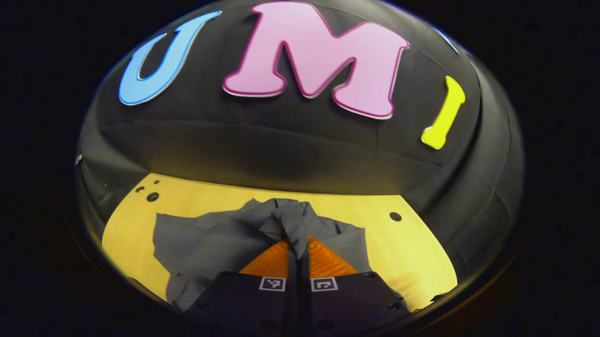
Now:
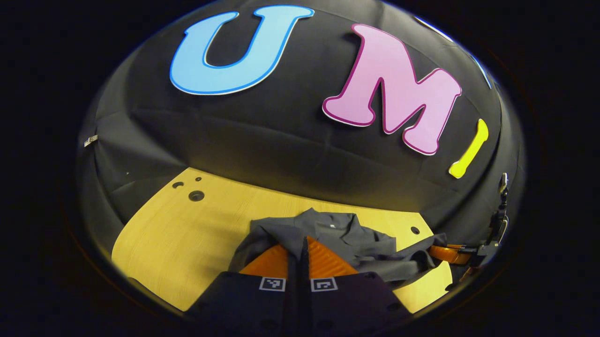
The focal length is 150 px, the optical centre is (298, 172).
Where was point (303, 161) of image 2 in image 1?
[228, 148]
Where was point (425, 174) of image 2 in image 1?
[391, 145]
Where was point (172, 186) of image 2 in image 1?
[136, 191]
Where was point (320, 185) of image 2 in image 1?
[258, 173]
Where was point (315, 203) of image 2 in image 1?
[266, 194]
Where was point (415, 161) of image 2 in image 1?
[366, 128]
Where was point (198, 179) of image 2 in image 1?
[156, 182]
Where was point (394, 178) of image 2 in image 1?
[347, 154]
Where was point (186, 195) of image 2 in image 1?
[145, 198]
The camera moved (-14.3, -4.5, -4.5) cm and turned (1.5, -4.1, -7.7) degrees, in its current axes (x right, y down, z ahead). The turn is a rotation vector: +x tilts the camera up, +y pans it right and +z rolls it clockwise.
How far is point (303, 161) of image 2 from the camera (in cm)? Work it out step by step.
Match in image 1: (228, 148)
Lens distortion: too large to triangulate
Estimated depth ~ 38.0 cm
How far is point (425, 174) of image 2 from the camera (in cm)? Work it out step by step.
Match in image 1: (391, 145)
Lens distortion: too large to triangulate
Estimated depth ~ 36.2 cm
